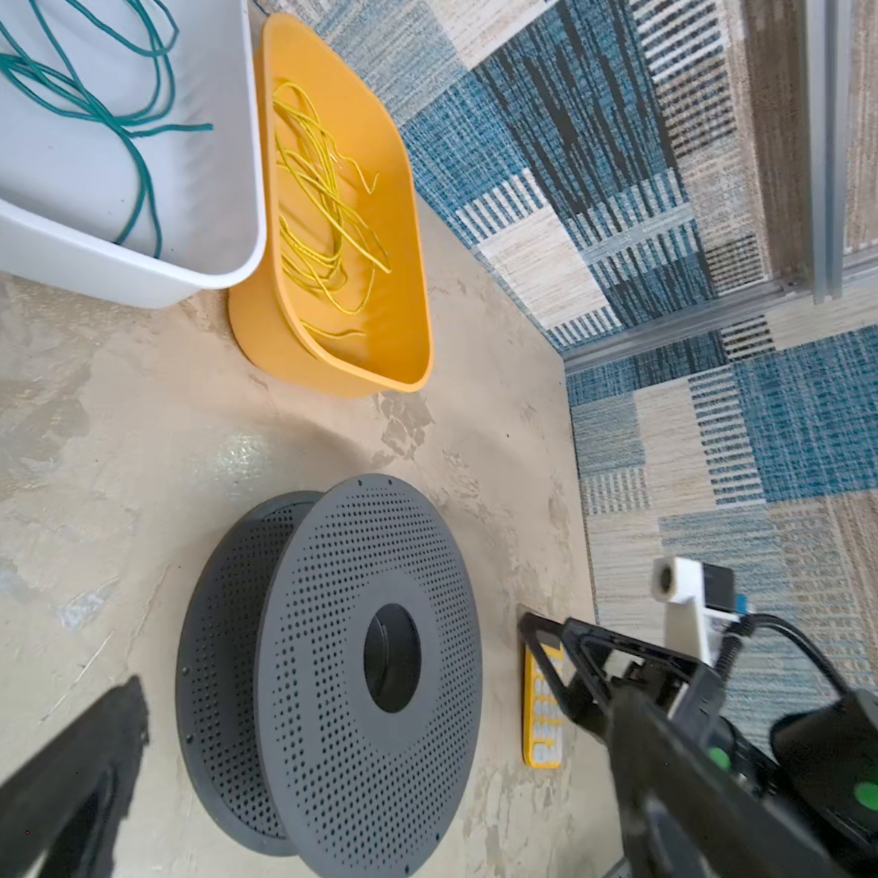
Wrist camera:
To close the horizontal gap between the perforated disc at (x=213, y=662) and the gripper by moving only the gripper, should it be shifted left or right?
Left
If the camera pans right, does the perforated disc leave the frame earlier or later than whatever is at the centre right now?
Earlier
